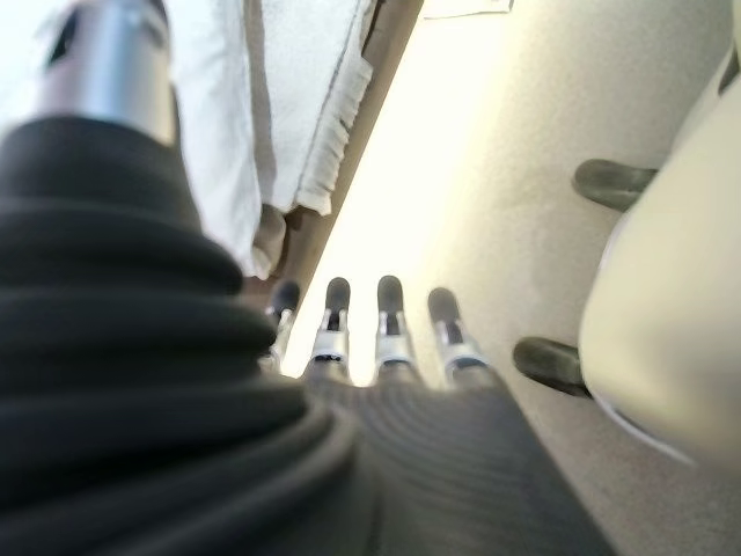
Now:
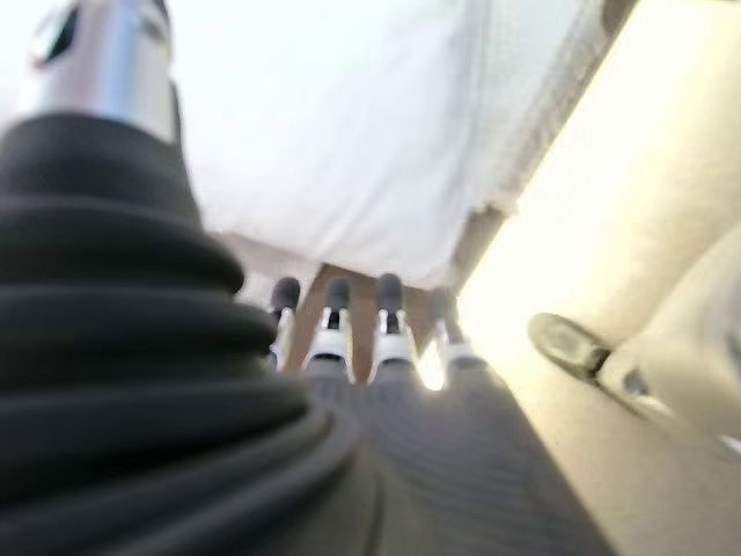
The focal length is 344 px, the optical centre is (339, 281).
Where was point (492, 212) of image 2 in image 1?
[310, 207]
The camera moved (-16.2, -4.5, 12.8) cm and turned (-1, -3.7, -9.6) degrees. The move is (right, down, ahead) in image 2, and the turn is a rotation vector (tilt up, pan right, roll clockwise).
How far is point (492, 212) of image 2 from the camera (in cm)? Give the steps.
Match in image 1: (310, 207)
Lens distortion: small
Without the rotation = (310, 207) rotated by (1, 3.7, 9.6) degrees = (345, 199)
Disparity in x = 345 - 492 = -147 px
Pixels from centre = 345 - 339 = 6 px
Depth = (focal length * move right - pixels from centre * move ahead) / disparity = (344 * (-16.2) - 6 * 12.8) / (-147) = (-5572.8 - 76.8) / (-147) = -5649.6 / (-147) = 38.4 cm
